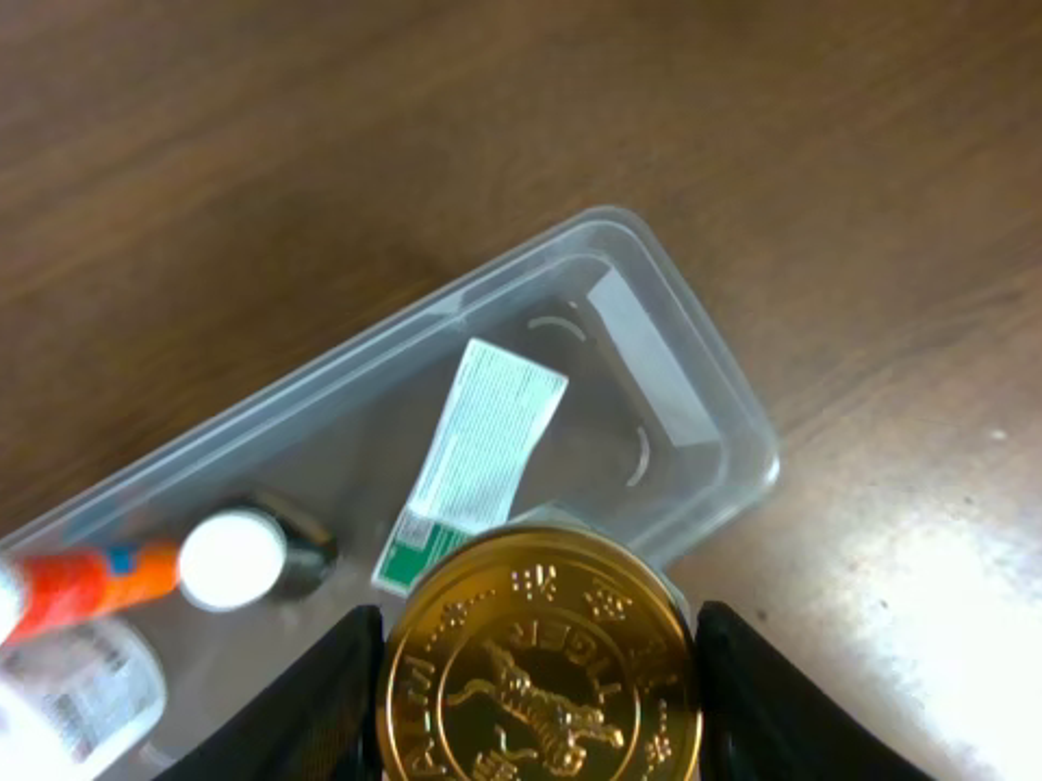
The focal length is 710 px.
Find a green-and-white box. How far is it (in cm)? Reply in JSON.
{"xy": [483, 461], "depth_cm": 32.4}
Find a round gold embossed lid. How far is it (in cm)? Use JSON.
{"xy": [535, 647], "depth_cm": 8.5}
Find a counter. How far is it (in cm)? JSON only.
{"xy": [980, 239], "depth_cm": 42.0}
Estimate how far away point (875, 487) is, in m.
0.39
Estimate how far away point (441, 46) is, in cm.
38.3
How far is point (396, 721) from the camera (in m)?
0.08
